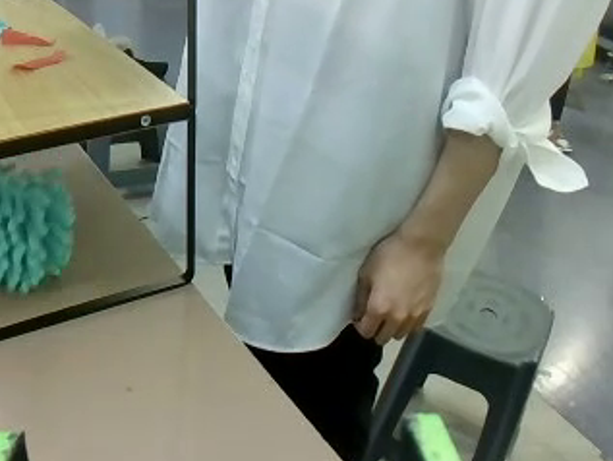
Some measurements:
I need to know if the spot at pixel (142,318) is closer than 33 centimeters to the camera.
No.
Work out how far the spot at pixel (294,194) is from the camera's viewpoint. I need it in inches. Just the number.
26.6
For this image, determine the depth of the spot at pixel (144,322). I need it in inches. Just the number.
20.8
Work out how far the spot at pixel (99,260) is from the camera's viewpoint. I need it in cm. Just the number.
59.1
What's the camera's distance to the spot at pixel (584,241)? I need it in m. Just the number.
2.334
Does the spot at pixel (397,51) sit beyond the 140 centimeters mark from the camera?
No.
